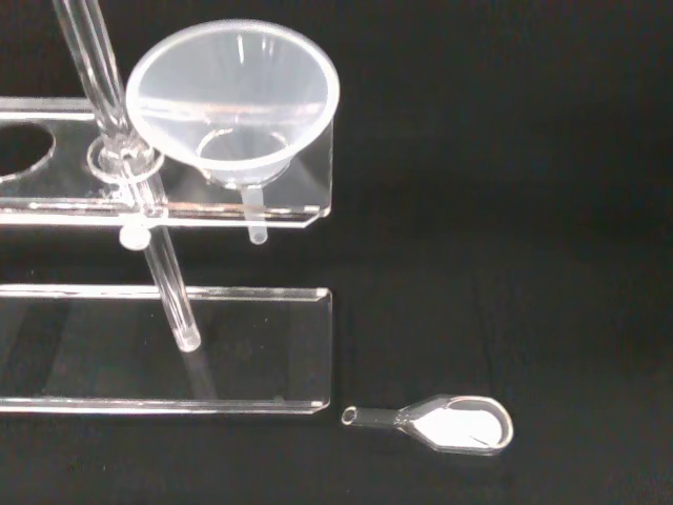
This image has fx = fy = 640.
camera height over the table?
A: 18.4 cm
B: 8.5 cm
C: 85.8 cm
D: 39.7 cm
D

